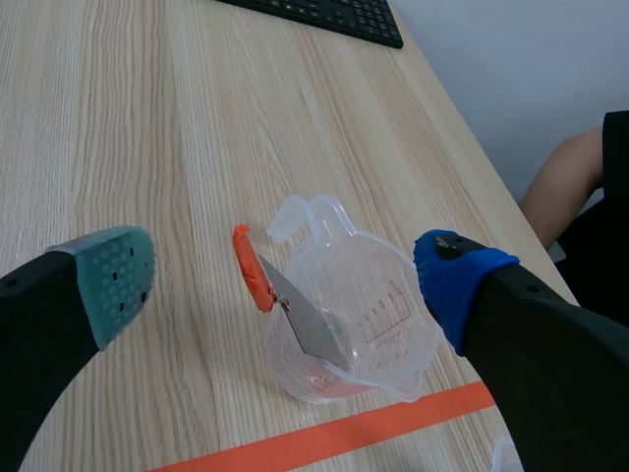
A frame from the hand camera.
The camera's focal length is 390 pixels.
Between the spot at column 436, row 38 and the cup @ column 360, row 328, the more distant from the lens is the spot at column 436, row 38.
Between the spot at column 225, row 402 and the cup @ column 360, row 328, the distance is 10.7 centimeters.
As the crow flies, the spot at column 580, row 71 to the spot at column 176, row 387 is 75.6 centimeters.
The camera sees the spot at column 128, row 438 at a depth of 20.9 centimeters.
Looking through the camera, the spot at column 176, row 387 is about 23.1 centimeters away.
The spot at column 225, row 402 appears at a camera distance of 23.7 centimeters.
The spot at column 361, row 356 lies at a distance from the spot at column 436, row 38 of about 62.7 centimeters.
